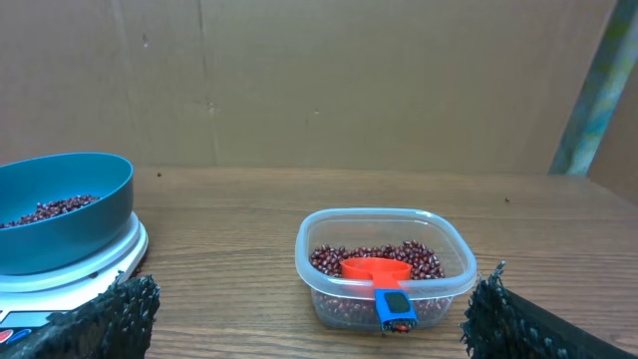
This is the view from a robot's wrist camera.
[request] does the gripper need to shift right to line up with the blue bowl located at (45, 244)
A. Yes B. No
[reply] B
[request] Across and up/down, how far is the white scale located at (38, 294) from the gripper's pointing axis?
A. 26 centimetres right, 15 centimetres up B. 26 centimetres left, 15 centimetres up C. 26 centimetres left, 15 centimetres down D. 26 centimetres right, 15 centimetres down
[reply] C
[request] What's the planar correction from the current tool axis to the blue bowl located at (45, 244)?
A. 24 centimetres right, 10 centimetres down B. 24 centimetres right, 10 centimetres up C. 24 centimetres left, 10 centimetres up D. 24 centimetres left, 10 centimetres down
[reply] D
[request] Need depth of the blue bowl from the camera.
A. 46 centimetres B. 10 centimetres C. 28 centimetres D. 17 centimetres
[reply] C
